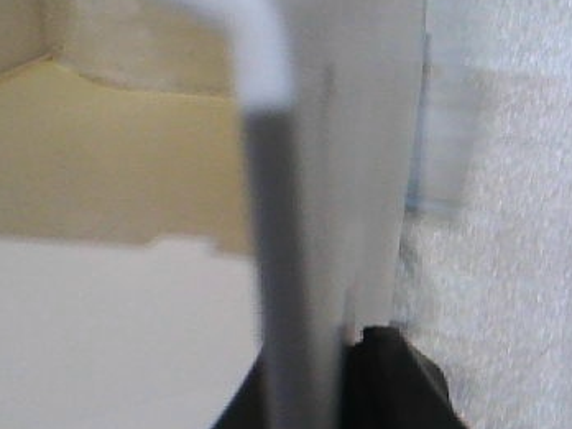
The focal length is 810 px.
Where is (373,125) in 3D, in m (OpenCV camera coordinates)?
(0.015, -0.015, 0.137)

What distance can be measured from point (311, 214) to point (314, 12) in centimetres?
1.8

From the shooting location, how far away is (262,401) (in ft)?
0.305

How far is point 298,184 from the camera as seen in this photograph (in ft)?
0.217

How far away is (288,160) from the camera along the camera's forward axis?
0.064 m

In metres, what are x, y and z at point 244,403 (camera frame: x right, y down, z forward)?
(-0.005, 0.021, 0.093)

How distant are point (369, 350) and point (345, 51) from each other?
3.9 cm

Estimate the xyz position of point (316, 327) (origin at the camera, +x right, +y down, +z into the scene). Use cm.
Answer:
(0.4, 1.3, 9.6)

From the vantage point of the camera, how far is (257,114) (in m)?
0.062

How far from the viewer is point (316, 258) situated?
0.259 ft

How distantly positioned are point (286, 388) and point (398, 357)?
0.016 meters

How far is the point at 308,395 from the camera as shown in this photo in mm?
97

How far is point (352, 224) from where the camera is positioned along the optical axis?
11.4cm

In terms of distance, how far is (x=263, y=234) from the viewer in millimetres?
68

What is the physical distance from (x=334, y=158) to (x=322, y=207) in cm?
1.0

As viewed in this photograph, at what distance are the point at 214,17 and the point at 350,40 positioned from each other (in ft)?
0.114

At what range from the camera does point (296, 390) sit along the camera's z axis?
0.318 feet
